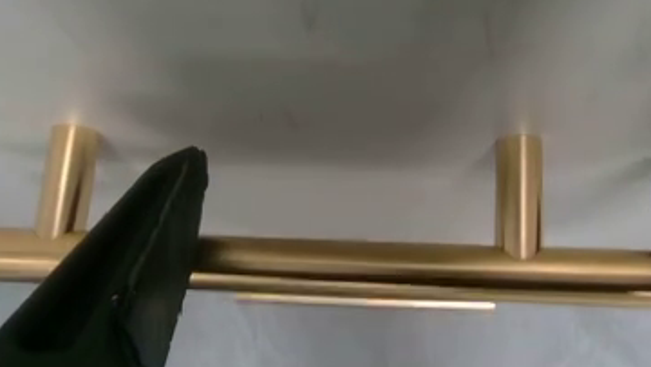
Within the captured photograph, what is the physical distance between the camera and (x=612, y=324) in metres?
0.43

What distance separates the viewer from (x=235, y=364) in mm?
463

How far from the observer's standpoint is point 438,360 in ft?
1.45

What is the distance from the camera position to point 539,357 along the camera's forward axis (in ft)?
1.41

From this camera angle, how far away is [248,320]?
46.9 centimetres
